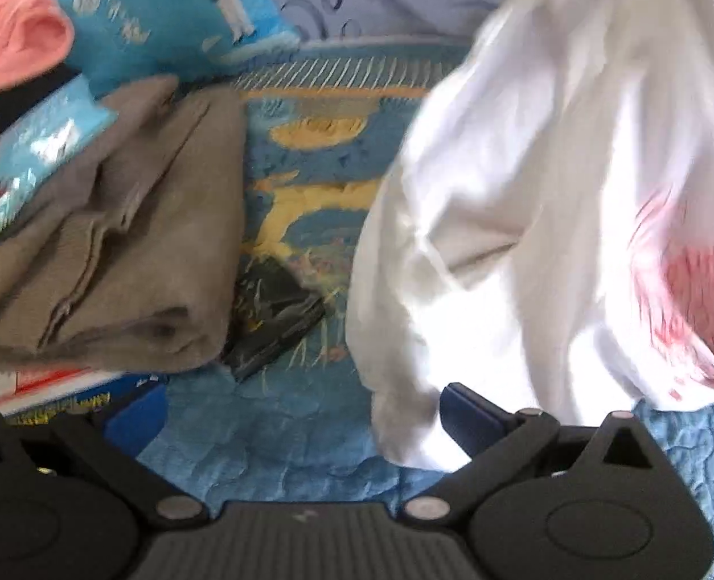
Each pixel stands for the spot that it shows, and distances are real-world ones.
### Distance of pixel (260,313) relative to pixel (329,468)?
90 mm

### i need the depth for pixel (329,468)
191 mm

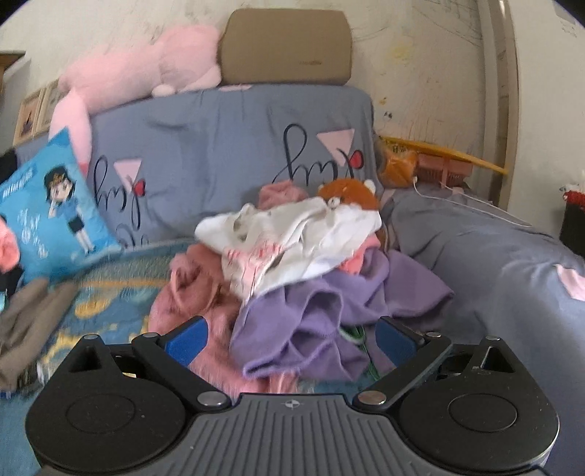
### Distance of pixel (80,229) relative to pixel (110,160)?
233 mm

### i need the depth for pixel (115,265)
626 mm

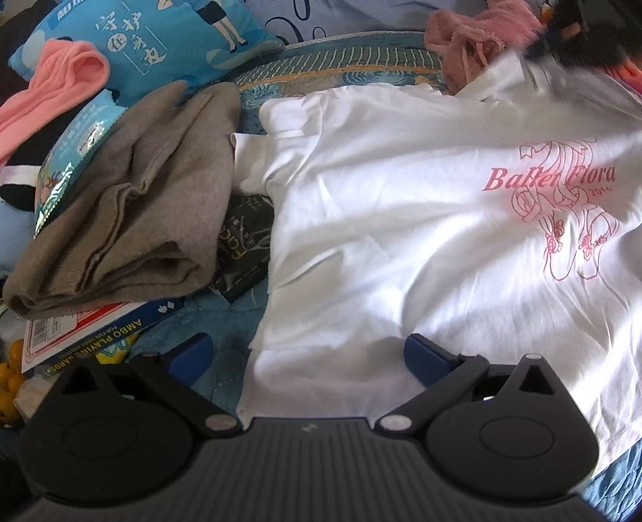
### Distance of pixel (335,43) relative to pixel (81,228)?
530 mm

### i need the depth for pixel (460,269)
148 mm

